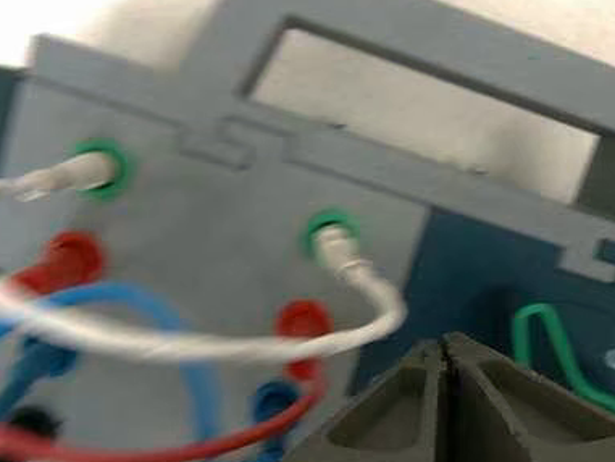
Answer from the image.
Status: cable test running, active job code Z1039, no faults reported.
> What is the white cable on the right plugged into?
It is plugged into a socket with a green ring on the grey panel.
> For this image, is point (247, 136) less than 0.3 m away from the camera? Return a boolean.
True
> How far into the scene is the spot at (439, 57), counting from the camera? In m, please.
Approximately 0.166 m
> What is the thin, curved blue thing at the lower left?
A blue cable
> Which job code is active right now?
The active job code is Z1039.
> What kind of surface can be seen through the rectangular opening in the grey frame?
A pale, light-coloured surface
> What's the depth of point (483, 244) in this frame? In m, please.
Approximately 0.174 m
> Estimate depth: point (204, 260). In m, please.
Approximately 0.174 m
